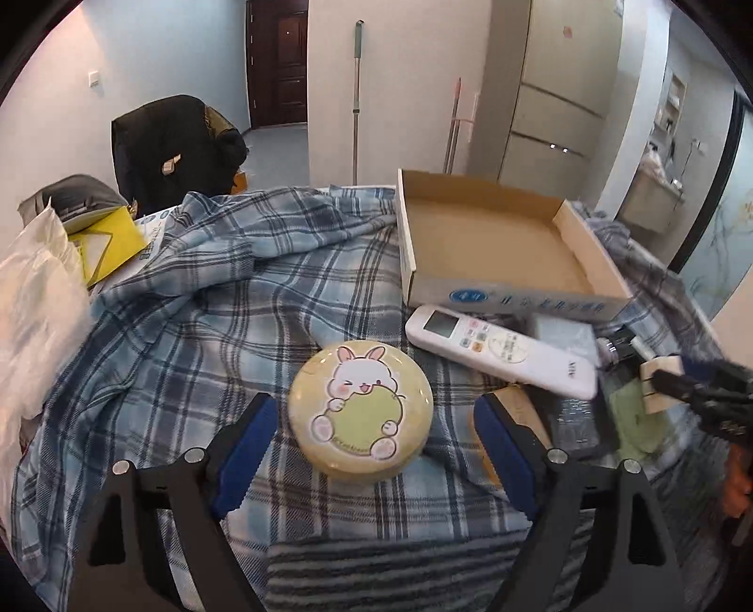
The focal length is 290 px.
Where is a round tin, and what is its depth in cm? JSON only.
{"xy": [359, 406], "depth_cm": 12.4}
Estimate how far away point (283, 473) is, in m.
0.144
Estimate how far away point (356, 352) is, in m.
0.141
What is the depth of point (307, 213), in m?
0.290
